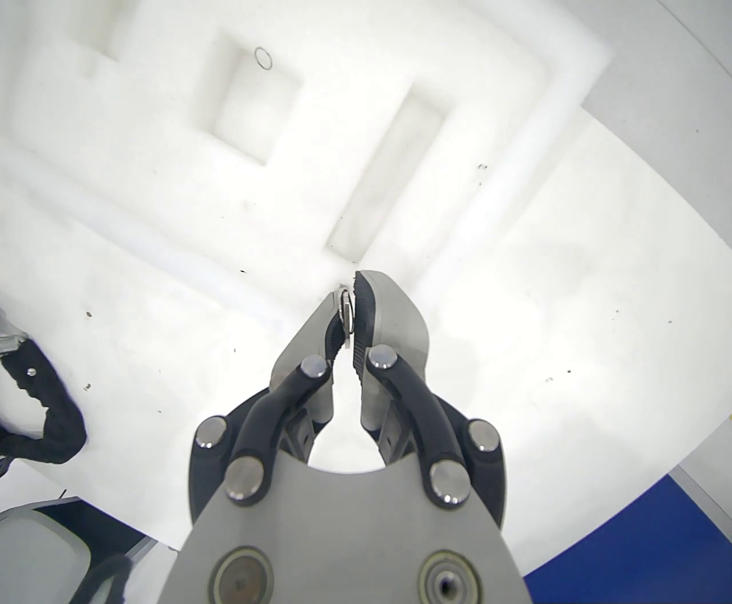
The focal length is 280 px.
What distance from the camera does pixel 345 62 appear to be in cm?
13.2

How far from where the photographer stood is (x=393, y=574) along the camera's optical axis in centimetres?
4.5

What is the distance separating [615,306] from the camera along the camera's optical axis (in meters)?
0.186

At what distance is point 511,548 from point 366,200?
0.392 metres

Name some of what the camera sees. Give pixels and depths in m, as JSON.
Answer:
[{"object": "key", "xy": [344, 317], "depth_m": 0.116}, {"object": "foam tray", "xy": [143, 194], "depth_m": 0.166}]

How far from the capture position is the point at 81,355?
0.241 metres

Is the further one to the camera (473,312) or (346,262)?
(473,312)

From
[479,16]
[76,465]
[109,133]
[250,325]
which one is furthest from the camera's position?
[76,465]

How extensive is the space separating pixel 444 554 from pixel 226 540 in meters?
0.042

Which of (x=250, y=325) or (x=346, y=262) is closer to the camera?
(x=346, y=262)

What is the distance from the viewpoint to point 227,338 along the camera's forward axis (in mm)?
221

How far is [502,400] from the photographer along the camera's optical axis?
21.8 centimetres

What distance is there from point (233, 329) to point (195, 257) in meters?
0.062

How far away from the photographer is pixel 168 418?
0.835ft

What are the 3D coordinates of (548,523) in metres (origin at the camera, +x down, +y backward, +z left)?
(0.240, -0.257, -0.200)

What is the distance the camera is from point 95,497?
31.2 centimetres

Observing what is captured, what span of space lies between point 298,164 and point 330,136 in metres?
0.023

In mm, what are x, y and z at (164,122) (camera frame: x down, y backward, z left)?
(-96, -148, 109)
